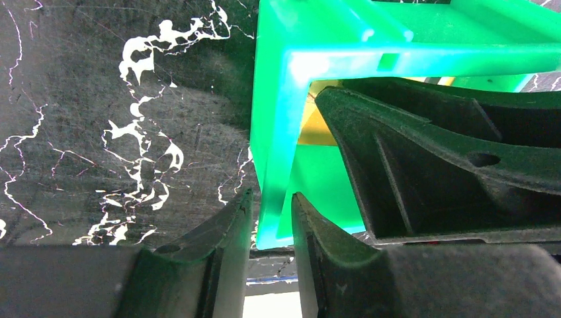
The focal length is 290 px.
Prompt: Give me the range from the camera to the point at 102,29. Roughly is fine.
Response: 14 centimeters

Prompt: Give me the range from the camera to the point at 14,66. Roughly is fine.
Response: 14 centimeters

Prompt: Give me the range from the camera to the point at 525,183. Roughly is fine.
Response: 8 centimeters

Prompt: Give me the range from the camera to the point at 238,252. Roughly is fine.
Response: 10 centimeters

